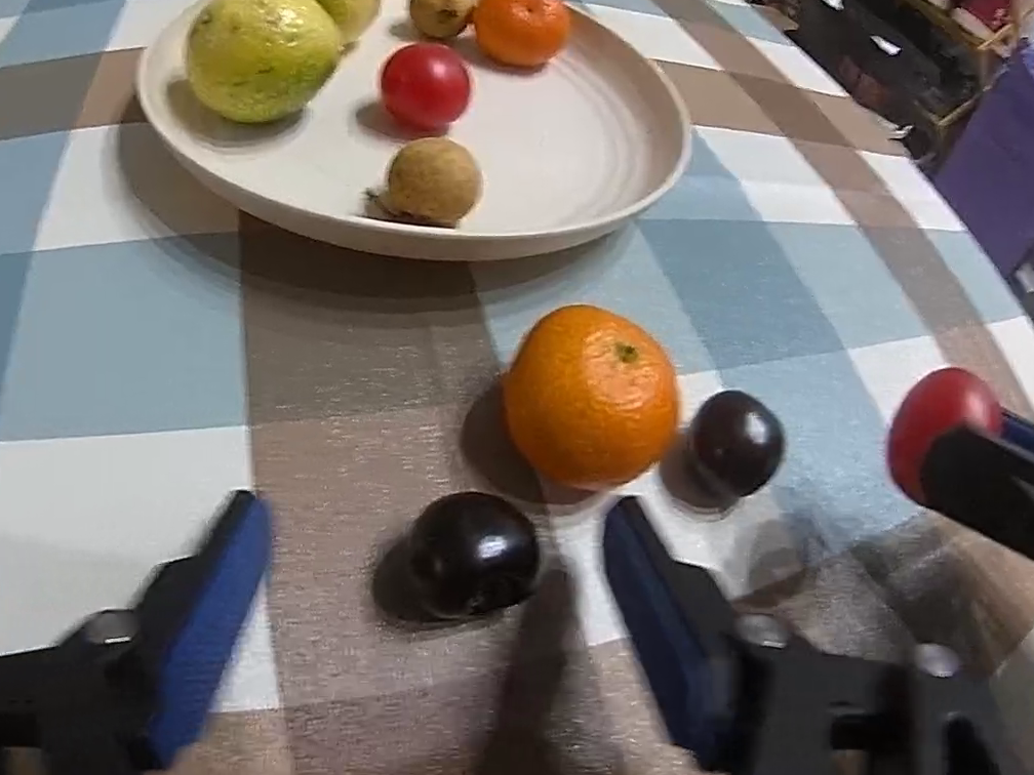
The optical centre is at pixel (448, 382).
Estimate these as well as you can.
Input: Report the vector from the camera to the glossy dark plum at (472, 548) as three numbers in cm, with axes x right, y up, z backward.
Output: 0.7, -3.8, -11.0
